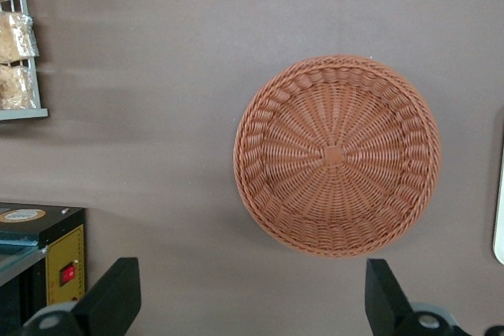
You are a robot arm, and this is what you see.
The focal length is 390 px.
[request] How far forward of the tool tip is the basket at pixel (336,156), along the tool axis (cm)? Digits only.
[reply] 42.3
[request] Give me the side offset to the basket at pixel (336,156), measured from the fingertips. Report lengths in cm.
[reply] 9.4 to the right
